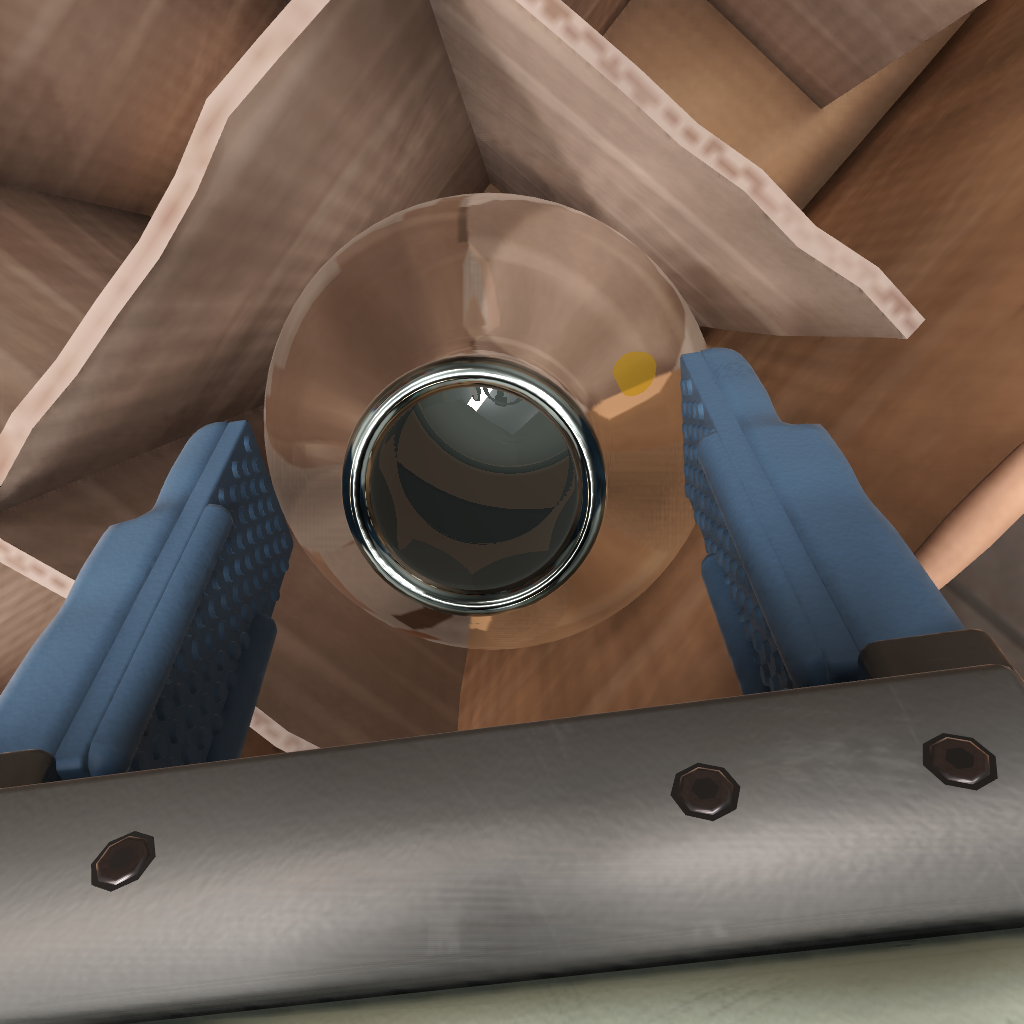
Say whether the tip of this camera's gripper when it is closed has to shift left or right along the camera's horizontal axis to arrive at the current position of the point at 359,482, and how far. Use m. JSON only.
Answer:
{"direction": "left", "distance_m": 0.020}

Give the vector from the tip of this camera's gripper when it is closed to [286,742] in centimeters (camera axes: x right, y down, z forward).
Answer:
(-3.5, 5.3, 0.3)

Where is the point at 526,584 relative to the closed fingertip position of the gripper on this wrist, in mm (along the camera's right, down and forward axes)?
(9, 24, -2)

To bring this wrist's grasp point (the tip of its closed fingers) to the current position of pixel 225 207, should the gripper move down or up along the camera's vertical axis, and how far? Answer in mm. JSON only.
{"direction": "up", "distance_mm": 43}

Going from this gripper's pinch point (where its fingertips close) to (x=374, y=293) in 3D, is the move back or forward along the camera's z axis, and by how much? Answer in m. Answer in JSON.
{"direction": "forward", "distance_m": 0.029}

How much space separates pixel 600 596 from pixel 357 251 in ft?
0.319

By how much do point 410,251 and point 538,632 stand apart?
0.093 metres

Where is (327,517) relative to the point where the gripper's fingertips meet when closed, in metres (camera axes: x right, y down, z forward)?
(-0.035, 0.012, 0.040)

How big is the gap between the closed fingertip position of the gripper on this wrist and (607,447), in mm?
38

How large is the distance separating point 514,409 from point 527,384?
0.302 metres

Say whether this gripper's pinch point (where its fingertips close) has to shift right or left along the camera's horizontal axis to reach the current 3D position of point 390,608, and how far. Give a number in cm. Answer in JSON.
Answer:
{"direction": "left", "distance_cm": 2.2}

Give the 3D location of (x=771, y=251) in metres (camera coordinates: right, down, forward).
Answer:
(0.046, -0.046, 0.149)

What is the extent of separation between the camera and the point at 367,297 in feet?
0.598

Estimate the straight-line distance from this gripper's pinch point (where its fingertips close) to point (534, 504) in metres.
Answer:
0.228

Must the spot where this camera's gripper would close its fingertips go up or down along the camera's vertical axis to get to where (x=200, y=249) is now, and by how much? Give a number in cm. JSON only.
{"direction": "up", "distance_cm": 3.6}

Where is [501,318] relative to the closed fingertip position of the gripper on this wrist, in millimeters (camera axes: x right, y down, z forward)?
(5, -30, 22)

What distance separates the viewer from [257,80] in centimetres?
12.8

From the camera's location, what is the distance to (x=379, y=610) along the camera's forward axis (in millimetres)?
206

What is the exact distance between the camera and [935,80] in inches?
14.43

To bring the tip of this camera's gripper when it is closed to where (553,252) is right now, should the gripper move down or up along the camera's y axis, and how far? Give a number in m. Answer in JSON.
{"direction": "up", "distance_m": 0.045}
